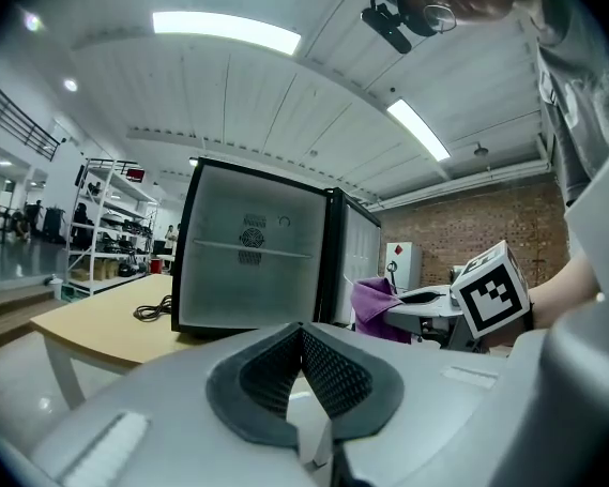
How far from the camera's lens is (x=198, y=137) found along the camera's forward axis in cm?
223.3

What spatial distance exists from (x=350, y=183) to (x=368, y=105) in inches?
87.97

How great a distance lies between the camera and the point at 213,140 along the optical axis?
7.743ft

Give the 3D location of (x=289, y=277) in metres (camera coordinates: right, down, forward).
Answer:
(-0.056, 0.128, 0.591)

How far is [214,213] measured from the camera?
50.6 centimetres

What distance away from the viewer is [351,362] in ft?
0.202

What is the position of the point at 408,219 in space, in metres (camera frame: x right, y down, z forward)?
(2.344, -0.537, 3.296)

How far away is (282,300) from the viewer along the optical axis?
22.36 inches

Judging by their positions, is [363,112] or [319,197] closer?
[319,197]

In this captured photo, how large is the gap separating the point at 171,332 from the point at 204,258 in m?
0.246

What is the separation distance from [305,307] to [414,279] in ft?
9.888

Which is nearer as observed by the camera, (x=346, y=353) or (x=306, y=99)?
(x=346, y=353)

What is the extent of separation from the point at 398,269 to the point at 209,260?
3.064 meters

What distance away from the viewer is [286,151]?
8.742ft

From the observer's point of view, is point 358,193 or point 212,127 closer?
point 212,127

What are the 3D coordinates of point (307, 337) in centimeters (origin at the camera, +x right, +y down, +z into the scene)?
(0.2, 5.9, 9.2)

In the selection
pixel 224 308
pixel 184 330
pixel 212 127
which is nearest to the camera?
pixel 184 330

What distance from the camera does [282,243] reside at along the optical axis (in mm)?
652

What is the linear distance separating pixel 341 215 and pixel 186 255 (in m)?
0.442

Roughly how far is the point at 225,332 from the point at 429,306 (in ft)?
1.525

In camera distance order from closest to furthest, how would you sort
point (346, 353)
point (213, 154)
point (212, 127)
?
point (346, 353), point (212, 127), point (213, 154)

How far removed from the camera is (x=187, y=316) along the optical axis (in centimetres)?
33.6

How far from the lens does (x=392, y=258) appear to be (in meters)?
2.888
